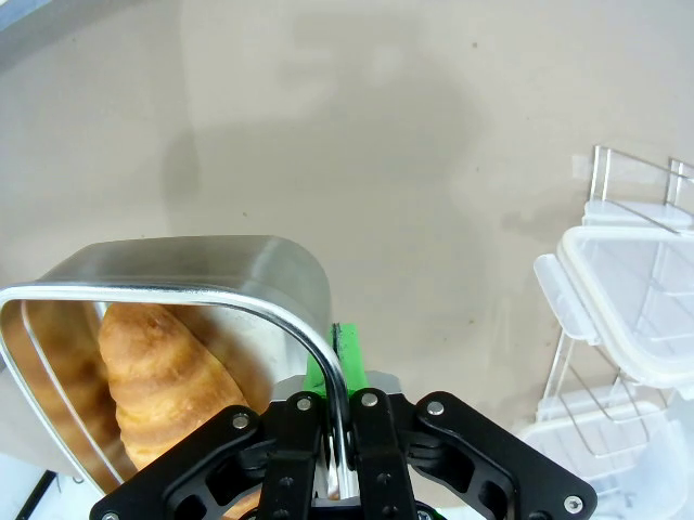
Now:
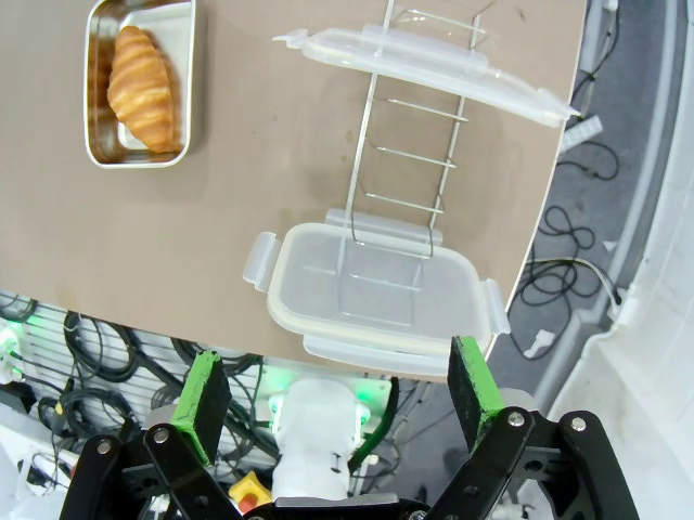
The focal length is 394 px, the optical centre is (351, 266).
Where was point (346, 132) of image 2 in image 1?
[547, 319]
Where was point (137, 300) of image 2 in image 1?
hidden
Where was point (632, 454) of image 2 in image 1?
out of view
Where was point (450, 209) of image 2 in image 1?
hidden
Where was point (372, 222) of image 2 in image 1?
[568, 395]
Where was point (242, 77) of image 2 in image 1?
[410, 279]
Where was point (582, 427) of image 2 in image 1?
on the gripper
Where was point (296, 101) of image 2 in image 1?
[488, 297]
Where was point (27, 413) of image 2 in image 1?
out of view
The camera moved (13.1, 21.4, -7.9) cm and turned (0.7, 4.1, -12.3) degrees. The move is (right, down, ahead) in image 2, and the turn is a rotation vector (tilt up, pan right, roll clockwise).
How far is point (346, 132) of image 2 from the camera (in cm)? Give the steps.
In image 1: (547, 319)
Lens distortion: too large to triangulate
Depth ≈ 38.3 cm
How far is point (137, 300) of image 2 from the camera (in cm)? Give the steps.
In image 1: hidden, so can't triangulate
Depth ≈ 46.7 cm
